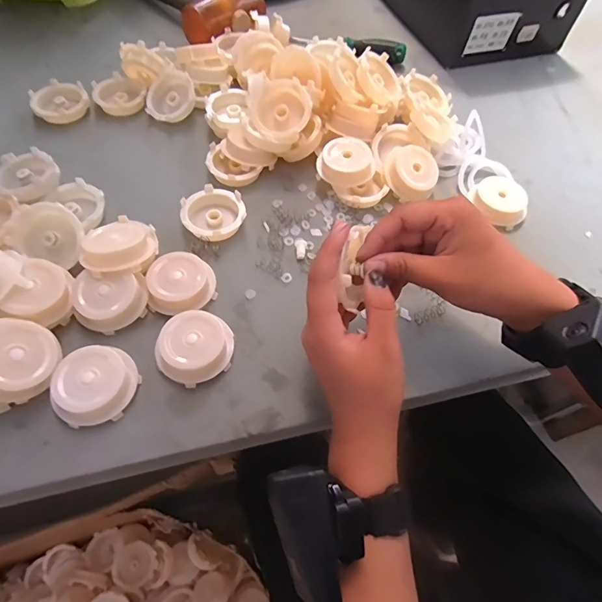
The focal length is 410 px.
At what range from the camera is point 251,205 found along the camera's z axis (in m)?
0.398

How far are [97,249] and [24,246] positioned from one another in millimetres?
75

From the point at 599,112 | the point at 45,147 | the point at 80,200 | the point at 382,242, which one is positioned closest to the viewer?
the point at 382,242

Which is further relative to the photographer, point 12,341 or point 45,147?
point 45,147

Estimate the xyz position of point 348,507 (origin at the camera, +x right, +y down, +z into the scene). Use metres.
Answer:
(0.027, 0.116, 0.229)

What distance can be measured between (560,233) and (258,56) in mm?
370

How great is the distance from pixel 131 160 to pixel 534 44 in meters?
0.565

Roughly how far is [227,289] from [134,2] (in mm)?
494

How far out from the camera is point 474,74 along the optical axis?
543mm

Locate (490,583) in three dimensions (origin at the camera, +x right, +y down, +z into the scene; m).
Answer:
(0.165, 0.245, 0.352)

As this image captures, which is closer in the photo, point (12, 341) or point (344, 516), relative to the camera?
point (344, 516)

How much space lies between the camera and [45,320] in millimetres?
304

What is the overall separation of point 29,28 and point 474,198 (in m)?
0.607

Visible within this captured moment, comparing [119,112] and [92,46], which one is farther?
[92,46]

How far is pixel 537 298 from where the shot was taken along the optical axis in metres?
0.257

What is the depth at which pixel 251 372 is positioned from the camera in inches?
12.33

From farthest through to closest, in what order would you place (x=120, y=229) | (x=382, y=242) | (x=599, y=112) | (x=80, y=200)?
1. (x=599, y=112)
2. (x=80, y=200)
3. (x=120, y=229)
4. (x=382, y=242)

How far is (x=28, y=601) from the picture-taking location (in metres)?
0.609

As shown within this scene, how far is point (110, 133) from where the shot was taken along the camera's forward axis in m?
0.446

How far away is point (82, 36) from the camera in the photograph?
53.5 cm

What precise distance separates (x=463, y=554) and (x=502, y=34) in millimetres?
608

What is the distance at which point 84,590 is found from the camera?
56.9cm

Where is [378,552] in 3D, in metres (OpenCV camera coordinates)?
(0.047, 0.152, 0.246)
